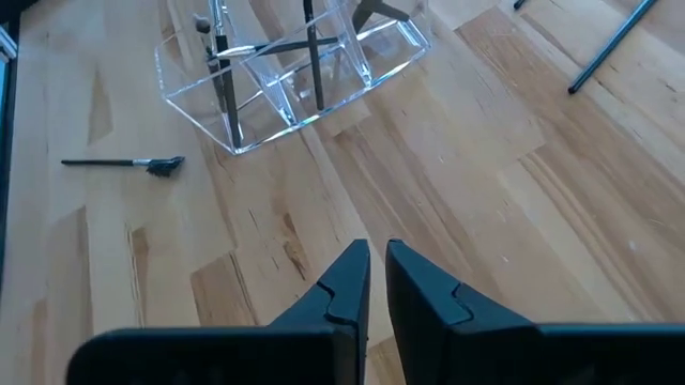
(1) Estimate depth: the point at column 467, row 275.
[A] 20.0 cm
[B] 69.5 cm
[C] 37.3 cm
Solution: [A]
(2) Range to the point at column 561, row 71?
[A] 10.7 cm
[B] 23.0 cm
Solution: [B]
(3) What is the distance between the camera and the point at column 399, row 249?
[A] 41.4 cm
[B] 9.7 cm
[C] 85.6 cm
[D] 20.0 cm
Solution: [B]
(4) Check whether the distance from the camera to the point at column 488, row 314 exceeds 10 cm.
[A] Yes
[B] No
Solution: [B]
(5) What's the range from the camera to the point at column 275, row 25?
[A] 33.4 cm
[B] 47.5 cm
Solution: [A]
